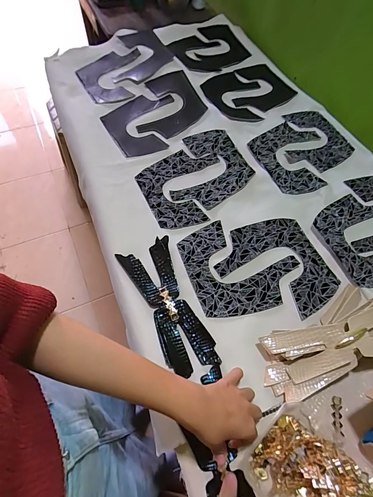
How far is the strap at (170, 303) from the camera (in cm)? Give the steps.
Opposite edges: (149, 248), (210, 383)
Physical span ≈ 24.8 cm
Span in pixels = √((210 − 149)² + (383 − 248)²) = 148 px
Focal length ≈ 280 px
Distance from the camera = focal length × physical span / span in pixels = 280 × 24.8 / 148 = 46.9 cm
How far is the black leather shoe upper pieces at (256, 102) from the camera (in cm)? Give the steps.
Opposite edges: (218, 110), (273, 72)
Physical span ≈ 17.6 cm
Span in pixels = √((273 − 218)² + (110 − 72)²) = 67 px
Distance from the camera = focal length × physical span / span in pixels = 280 × 17.6 / 67 = 73.6 cm
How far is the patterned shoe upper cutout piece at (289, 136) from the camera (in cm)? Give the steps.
Opposite edges: (271, 177), (333, 127)
Physical span ≈ 18.4 cm
Span in pixels = √((333 − 271)² + (177 − 127)²) = 80 px
Distance from the camera = focal length × physical span / span in pixels = 280 × 18.4 / 80 = 64.4 cm
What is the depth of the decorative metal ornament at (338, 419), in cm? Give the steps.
Opposite edges: (336, 396), (338, 434)
Physical span ≈ 5.5 cm
Span in pixels = √((338 − 336)² + (434 − 396)²) = 38 px
Distance from the camera = focal length × physical span / span in pixels = 280 × 5.5 / 38 = 40.5 cm
